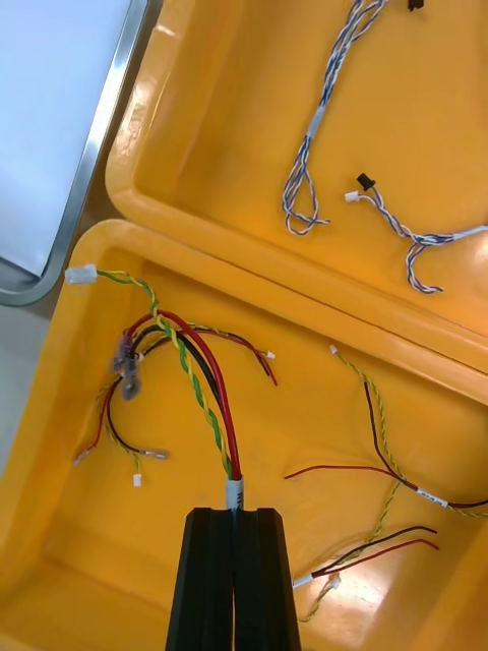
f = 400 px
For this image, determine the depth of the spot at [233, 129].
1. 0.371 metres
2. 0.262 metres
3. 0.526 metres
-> 2
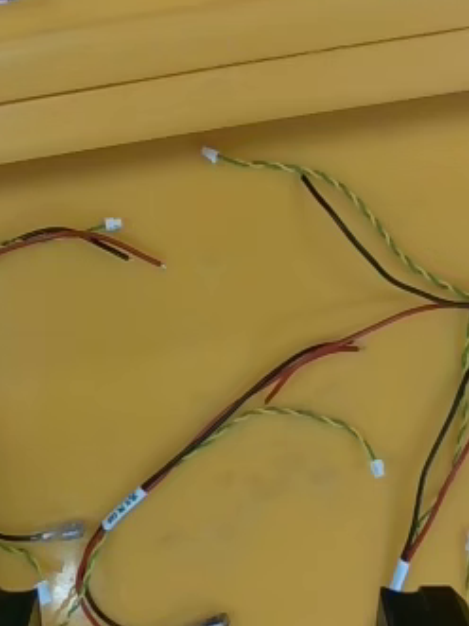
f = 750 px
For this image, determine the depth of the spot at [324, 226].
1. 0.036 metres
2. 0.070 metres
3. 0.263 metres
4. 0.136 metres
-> 3
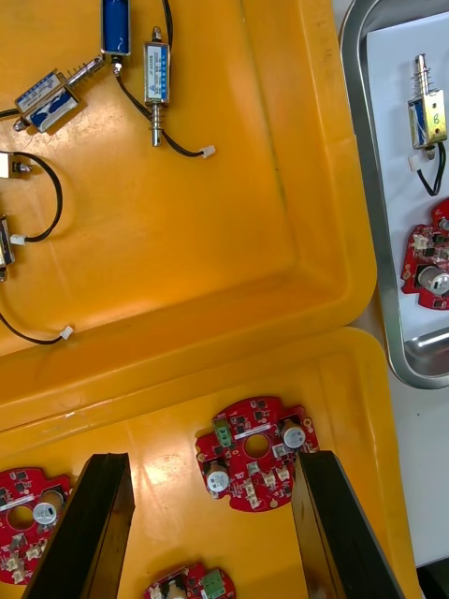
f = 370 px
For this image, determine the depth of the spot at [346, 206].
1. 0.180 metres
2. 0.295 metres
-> 1
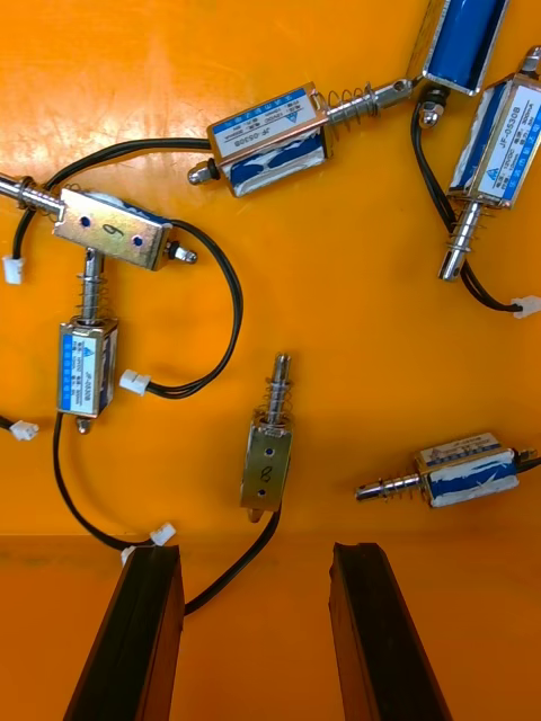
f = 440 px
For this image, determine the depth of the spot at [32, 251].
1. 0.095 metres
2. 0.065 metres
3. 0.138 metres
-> 3
